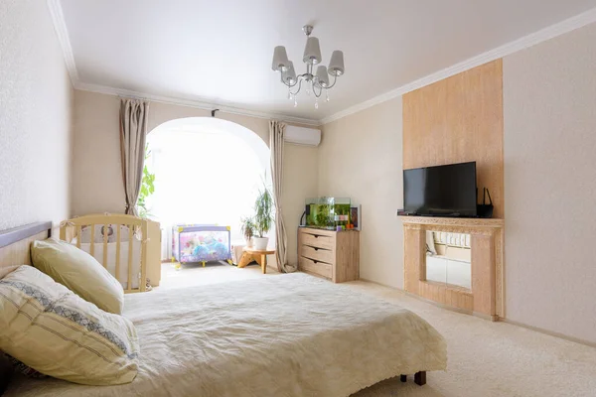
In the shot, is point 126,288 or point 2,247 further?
point 126,288

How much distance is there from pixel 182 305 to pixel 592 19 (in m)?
3.65

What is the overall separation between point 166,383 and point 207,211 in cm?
577

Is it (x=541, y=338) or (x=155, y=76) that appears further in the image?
(x=155, y=76)

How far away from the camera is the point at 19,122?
160 cm

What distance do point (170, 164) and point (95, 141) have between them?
232cm

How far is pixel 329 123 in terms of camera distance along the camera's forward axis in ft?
17.9

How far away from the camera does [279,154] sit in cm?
523

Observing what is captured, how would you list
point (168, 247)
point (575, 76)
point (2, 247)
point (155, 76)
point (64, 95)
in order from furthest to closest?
point (168, 247) → point (155, 76) → point (64, 95) → point (575, 76) → point (2, 247)

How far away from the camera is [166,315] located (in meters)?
1.78

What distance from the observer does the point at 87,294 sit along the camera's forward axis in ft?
5.23

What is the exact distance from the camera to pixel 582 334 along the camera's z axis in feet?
8.29

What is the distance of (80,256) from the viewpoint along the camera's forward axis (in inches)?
71.4

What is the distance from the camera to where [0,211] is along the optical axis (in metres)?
1.31

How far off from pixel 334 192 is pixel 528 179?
284 centimetres

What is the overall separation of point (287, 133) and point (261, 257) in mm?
2040

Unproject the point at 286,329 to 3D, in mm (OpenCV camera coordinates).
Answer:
(-56, 646, 1604)

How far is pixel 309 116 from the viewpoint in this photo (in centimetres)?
546

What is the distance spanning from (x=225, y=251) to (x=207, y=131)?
2.53m

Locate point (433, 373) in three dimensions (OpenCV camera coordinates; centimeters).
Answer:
(88, 114, 211)

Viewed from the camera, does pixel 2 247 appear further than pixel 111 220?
No

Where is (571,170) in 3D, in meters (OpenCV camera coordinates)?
(2.22, -0.23, 2.63)

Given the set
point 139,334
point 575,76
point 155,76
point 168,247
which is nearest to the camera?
point 139,334
